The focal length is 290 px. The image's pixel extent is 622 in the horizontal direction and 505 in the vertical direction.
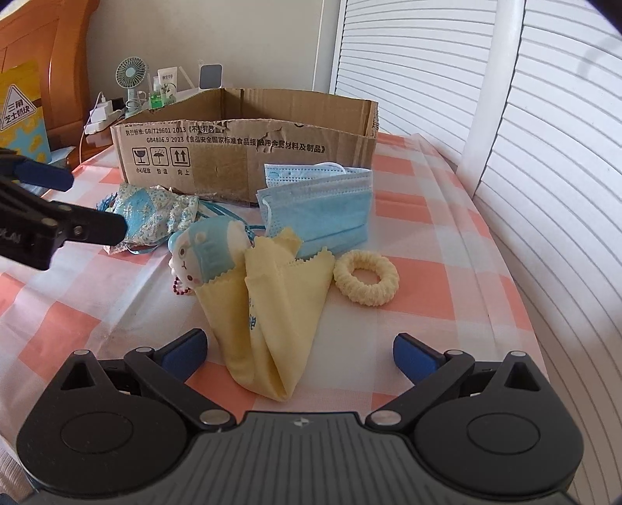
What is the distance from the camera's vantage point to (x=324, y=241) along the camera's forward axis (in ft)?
0.65

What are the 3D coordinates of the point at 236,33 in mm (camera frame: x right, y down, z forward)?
(-217, -794, 732)

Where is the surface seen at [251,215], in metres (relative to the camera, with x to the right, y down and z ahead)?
(-0.042, -0.044, 0.245)

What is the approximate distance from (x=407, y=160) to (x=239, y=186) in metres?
0.26

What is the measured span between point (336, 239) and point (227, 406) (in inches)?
5.14

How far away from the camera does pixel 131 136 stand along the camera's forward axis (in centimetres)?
22.1

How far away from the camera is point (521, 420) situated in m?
0.04

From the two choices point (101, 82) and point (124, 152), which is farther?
point (101, 82)

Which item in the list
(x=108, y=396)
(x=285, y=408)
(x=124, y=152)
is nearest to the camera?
(x=108, y=396)

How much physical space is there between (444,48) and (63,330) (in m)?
0.65

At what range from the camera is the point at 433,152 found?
43.1 centimetres

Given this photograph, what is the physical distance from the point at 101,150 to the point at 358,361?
0.72 m

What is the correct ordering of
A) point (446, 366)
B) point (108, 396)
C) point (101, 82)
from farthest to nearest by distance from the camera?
1. point (101, 82)
2. point (446, 366)
3. point (108, 396)

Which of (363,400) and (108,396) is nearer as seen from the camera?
(108,396)

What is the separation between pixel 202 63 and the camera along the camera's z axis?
705 millimetres

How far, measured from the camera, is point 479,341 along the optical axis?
15.6 centimetres

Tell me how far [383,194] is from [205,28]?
36.47 inches

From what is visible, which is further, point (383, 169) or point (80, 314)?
point (383, 169)

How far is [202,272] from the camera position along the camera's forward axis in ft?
0.50

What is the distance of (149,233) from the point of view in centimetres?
18.7

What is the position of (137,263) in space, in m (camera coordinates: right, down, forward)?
(-0.122, -0.002, 0.192)

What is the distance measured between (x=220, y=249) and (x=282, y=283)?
0.04 meters

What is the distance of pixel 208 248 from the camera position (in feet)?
0.49
